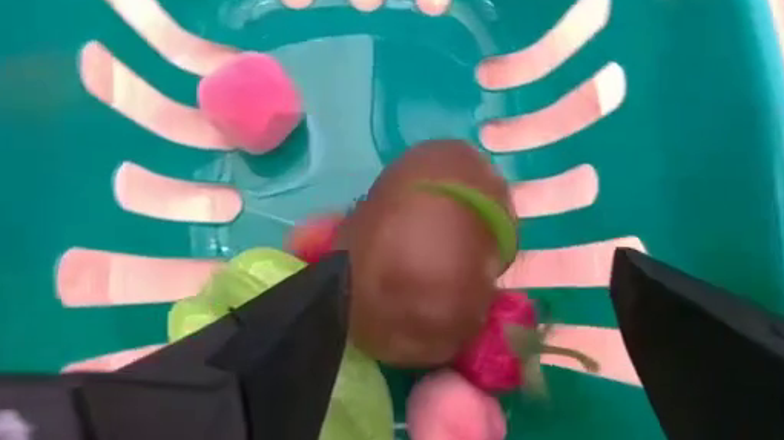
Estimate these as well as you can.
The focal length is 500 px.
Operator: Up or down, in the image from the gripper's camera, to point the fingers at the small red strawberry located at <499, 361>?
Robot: down
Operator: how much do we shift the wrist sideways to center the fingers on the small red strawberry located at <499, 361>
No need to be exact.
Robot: 1 cm right
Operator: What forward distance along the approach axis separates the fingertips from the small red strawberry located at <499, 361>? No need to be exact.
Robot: 2 cm
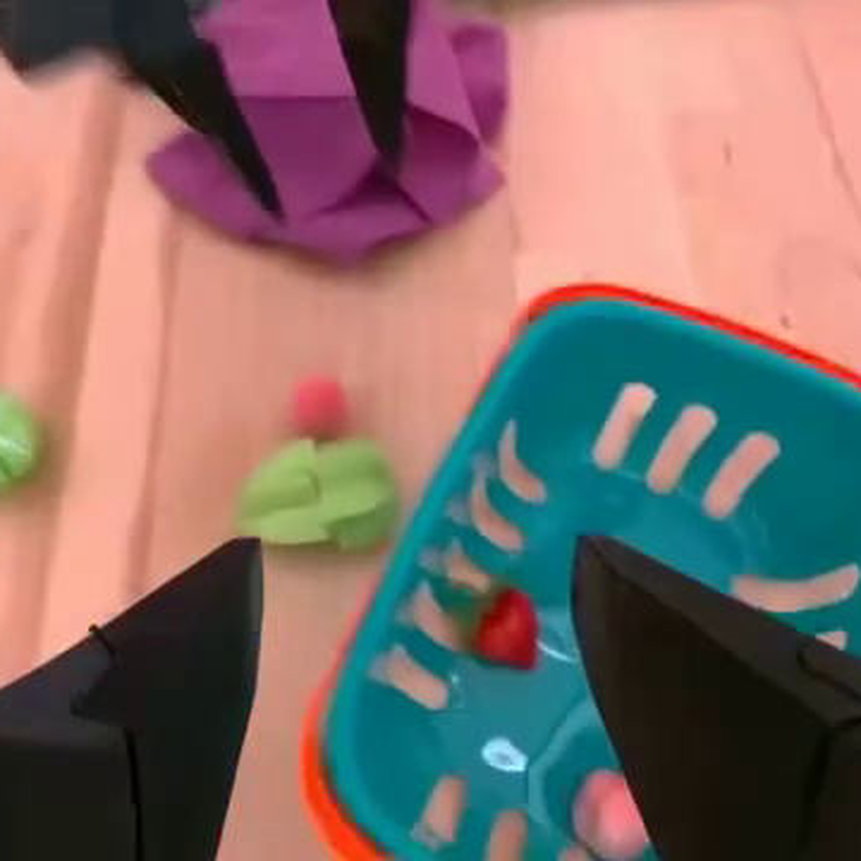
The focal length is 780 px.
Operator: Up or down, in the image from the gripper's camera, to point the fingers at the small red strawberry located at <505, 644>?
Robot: down
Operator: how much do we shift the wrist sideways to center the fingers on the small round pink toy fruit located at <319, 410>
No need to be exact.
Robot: 2 cm left
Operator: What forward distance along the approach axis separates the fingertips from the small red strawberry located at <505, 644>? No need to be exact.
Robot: 18 cm
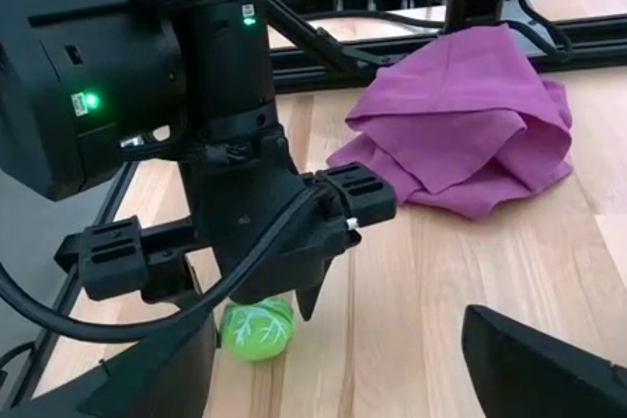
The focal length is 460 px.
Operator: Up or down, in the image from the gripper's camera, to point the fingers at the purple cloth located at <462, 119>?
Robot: up
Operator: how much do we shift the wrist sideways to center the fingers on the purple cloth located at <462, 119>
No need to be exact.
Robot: 12 cm right
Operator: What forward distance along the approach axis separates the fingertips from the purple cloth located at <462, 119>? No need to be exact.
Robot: 28 cm
